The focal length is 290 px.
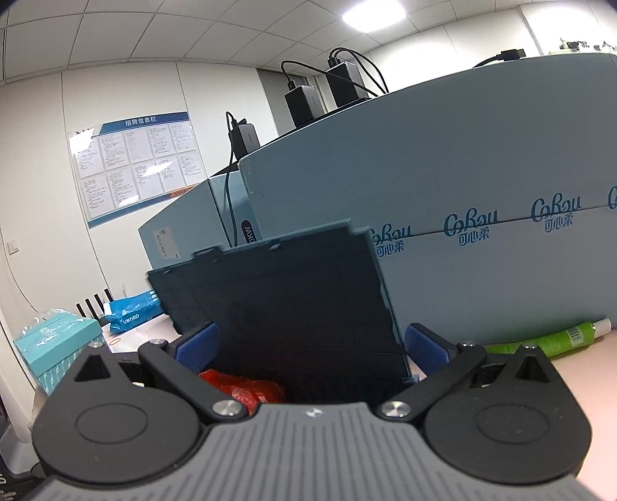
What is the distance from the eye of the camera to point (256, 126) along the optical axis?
115.49 inches

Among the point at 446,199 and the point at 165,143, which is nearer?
the point at 446,199

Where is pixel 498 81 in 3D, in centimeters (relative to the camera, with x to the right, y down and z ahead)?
(15.5, -14.5, 16.7)

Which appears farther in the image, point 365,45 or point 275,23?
point 365,45

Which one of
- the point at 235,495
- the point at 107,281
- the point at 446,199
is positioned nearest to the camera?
the point at 235,495

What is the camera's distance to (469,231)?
9.08 inches

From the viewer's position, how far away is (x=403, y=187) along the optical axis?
0.826 ft

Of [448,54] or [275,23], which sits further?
[448,54]

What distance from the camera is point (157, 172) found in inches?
79.46

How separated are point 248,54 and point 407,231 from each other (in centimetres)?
326.8

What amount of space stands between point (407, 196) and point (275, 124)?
10.965 ft

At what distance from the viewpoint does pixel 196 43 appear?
196.0cm

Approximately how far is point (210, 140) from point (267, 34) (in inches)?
49.99

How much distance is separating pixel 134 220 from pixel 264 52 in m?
2.34

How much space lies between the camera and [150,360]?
0.07 metres

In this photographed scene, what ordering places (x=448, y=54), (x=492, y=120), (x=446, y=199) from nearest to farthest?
1. (x=492, y=120)
2. (x=446, y=199)
3. (x=448, y=54)

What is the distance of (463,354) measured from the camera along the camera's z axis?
3.06 inches

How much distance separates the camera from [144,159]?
6.313 ft

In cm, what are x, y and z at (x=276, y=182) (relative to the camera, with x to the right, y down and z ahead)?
(-4.2, -8.6, 33.0)

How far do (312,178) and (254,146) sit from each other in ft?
0.89

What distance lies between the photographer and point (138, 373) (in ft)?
0.26

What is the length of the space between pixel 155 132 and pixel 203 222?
216.9 cm

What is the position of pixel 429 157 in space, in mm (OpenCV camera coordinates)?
(103, -87, 228)
